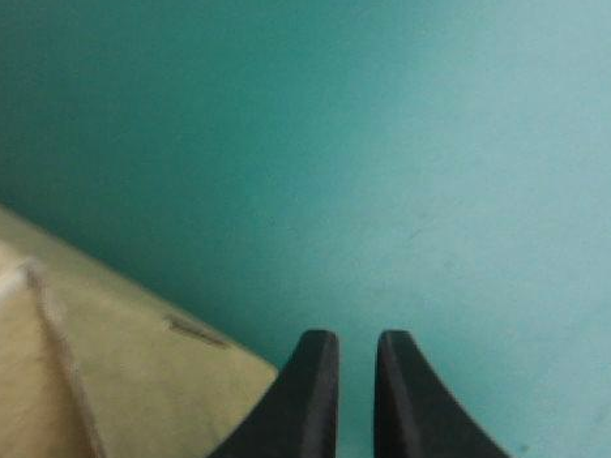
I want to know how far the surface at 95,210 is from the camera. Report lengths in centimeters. 34.7 cm or so.
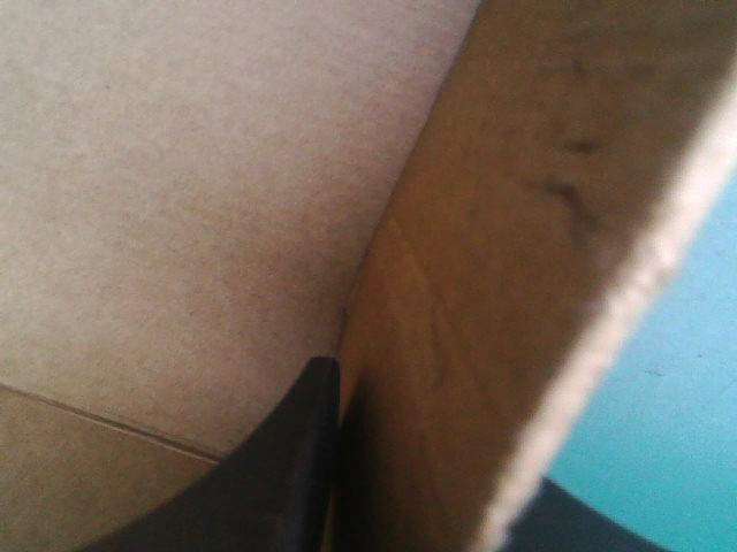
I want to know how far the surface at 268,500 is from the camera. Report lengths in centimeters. 6.9 cm or so.
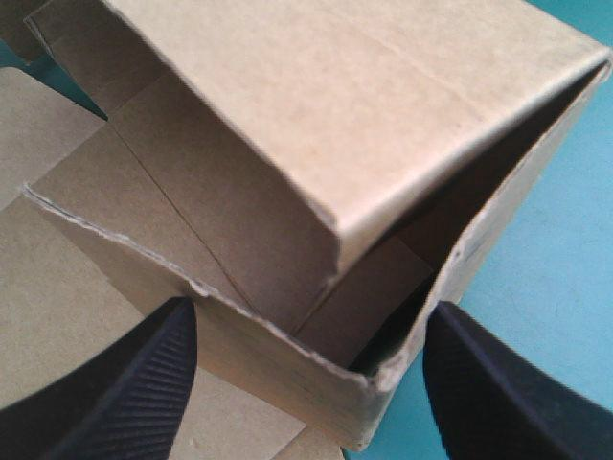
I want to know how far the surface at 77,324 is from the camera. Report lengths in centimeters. 29.9 cm or so.
